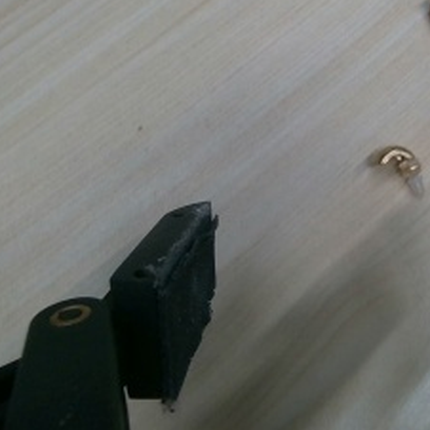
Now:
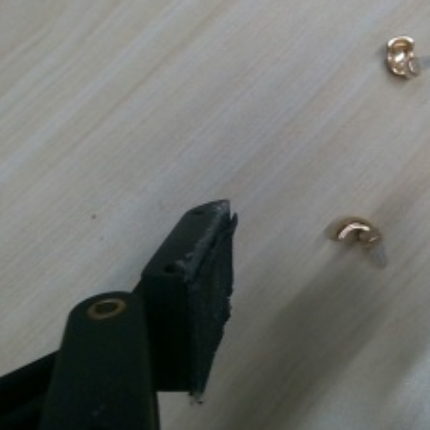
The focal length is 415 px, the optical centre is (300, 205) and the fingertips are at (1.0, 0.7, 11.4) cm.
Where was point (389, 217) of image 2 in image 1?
[427, 153]
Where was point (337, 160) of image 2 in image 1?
[380, 97]
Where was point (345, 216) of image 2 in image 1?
[387, 145]
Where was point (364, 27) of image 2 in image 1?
out of view
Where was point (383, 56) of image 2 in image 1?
[427, 7]
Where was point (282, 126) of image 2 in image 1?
[327, 63]
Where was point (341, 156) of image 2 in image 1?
[384, 94]
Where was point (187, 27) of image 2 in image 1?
out of view
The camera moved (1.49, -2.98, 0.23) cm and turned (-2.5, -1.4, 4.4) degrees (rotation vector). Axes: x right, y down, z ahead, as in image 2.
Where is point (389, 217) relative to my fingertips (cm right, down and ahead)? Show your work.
Match in image 1: (427, 153)
Lens distortion: small
Without the rotation = (427, 153) rotated by (2.5, 1.4, -4.4) degrees = (434, 124)
Disparity in y = 124 - 217 = -93 px
Pixels from centre = 124 - 205 = -81 px
Depth = (focal length · move down - pixels from centre · move ahead) / disparity = (415 · (-2.98) - (-81) · 0.23) / (-93) = (-1236.7 - (-18.63)) / (-93) = -1218.07 / (-93) = 13.1 cm
Right of the camera = (x - centre x) · depth / focal length = (389 - 300) · 13.1 / 415 = 2.8 cm
Down from the camera = (y - centre y) · depth / focal length = (217 - 205) · 13.1 / 415 = 0.4 cm
Offset = (right, down, depth) - fingertips = (2.8, 0.4, 13.1) - (1.0, 0.7, 11.4) = (1.8, -0.3, 1.7) cm
Would the fingertips close on that exact spot? no
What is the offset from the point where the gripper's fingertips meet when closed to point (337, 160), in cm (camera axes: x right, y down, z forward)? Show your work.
Match in image 1: (380, 97)
Lens distortion: small
Without the rotation = (380, 97) rotated by (2.5, 1.4, -4.4) degrees = (382, 71)
Disparity in y = 71 - 160 = -89 px
Pixels from centre = 71 - 205 = -134 px
Depth = (focal length · move down - pixels from centre · move ahead) / disparity = (415 · (-2.98) - (-134) · 0.23) / (-89) = (-1236.7 - (-30.82)) / (-89) = -1205.88 / (-89) = 13.5 cm
Right of the camera = (x - centre x) · depth / focal length = (337 - 300) · 13.5 / 415 = 1.2 cm
Down from the camera = (y - centre y) · depth / focal length = (160 - 205) · 13.5 / 415 = -1.5 cm
Offset = (right, down, depth) - fingertips = (1.2, -1.5, 13.5) - (1.0, 0.7, 11.4) = (0.2, -2.2, 2.1) cm
Would the fingertips close on that exact spot? no
